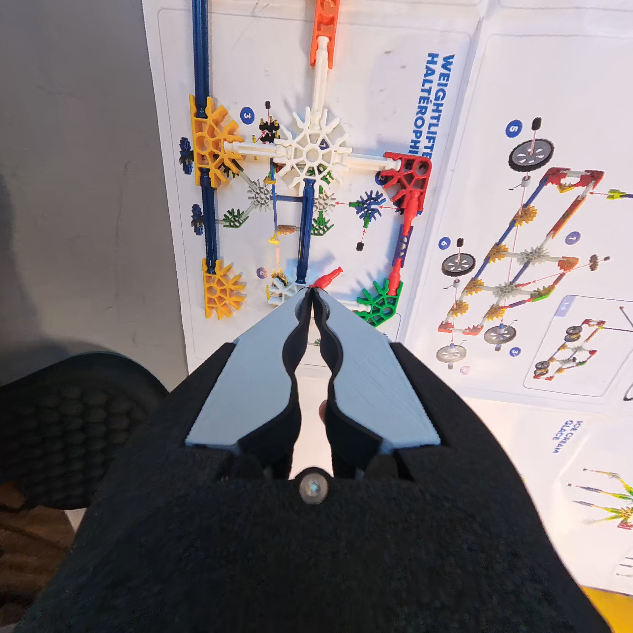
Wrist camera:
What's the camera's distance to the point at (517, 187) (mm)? 133
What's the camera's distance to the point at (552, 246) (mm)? 143
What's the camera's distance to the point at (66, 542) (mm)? 1732
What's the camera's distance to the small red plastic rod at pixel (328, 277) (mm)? 152
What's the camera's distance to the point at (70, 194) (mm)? 148
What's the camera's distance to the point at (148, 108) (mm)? 130
